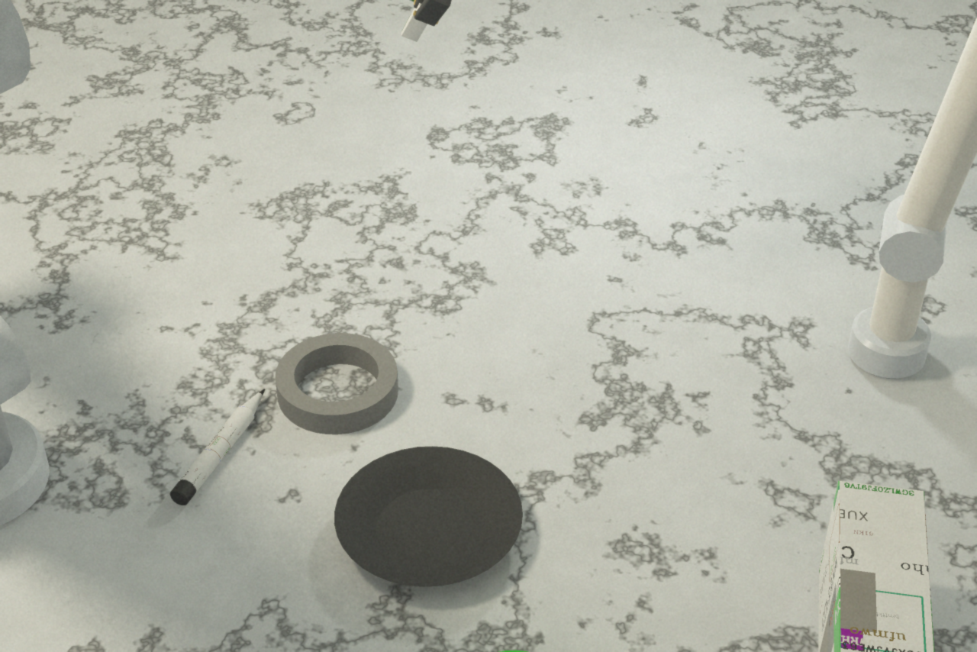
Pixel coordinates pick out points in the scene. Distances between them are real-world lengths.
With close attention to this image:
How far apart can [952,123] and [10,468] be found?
0.824 m

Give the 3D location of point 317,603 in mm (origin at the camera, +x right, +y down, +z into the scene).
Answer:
(-135, 219, 1203)

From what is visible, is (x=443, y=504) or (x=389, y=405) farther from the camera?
(x=389, y=405)

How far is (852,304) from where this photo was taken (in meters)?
1.485

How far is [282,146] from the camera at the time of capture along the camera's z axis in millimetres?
1688

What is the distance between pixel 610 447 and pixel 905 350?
0.944 feet

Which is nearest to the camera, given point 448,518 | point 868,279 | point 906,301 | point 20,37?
point 20,37

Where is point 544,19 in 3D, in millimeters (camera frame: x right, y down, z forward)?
(70, -383, 1905)

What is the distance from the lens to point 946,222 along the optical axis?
4.307ft

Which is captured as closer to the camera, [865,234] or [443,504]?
[443,504]

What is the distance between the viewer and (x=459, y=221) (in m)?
1.584

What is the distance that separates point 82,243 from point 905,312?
81.4 centimetres

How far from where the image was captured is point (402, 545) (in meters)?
1.243

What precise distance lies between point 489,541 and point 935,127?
1.638 feet

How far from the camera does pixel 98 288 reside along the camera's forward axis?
1499 millimetres

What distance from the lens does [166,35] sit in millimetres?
1872

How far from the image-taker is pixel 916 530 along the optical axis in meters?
1.125
